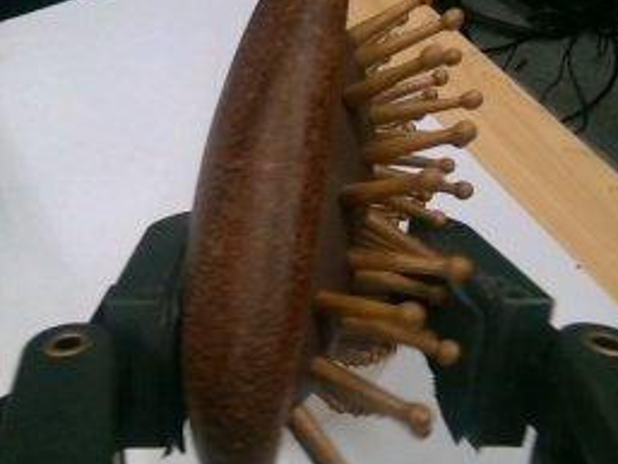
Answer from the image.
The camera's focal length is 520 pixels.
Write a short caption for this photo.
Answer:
A wooden hairbrush sits between the dark jaws of a gripper.
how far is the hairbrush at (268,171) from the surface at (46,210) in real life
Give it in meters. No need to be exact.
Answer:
0.31m.
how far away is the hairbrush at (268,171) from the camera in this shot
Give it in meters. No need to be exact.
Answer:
0.06m.
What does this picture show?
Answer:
It shows a close-up of a brown wooden brush with round-tipped wooden bristles between two dark gripper jaws, with a white surface, a strip of light wood and some black cables behind it.
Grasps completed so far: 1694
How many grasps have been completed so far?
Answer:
1694 grasps have been completed so far.
